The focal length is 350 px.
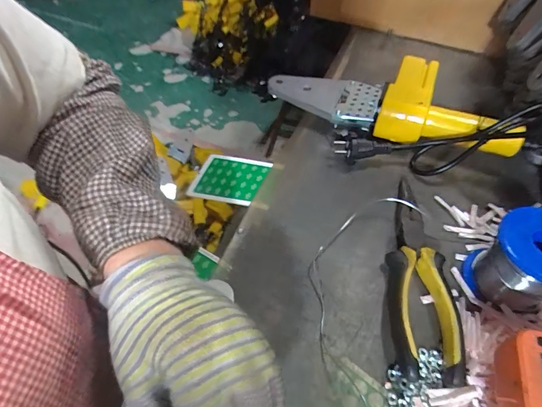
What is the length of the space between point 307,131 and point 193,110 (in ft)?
4.985

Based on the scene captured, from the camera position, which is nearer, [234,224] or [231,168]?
[234,224]

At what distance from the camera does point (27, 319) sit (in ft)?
0.598

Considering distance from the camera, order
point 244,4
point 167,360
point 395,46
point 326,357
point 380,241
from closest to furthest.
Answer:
point 167,360, point 326,357, point 380,241, point 395,46, point 244,4

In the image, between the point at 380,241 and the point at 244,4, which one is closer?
the point at 380,241

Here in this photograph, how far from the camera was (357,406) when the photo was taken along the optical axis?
0.235m

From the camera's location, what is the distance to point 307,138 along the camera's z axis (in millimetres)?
395

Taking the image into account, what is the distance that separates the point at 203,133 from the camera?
1.665 m

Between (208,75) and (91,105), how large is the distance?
72.00 inches

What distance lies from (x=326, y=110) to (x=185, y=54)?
2.009 metres

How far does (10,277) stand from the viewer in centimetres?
17.9

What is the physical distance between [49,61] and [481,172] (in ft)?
1.324

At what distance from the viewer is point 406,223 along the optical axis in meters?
0.312

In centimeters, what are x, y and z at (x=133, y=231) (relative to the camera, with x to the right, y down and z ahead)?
(-9.1, 1.9, 22.9)

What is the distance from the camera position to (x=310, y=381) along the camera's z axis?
242 mm

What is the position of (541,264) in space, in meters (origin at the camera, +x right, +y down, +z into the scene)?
(0.182, 0.041, 0.234)

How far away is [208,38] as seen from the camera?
86.36 inches

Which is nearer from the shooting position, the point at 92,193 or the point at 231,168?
the point at 92,193

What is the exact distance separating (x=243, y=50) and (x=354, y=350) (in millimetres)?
2034

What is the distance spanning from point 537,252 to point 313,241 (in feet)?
0.521

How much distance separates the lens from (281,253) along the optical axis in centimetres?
29.9

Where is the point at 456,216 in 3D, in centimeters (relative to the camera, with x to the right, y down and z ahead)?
(17.2, 1.2, 32.3)

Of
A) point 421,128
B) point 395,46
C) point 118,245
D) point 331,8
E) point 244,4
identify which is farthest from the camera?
point 244,4
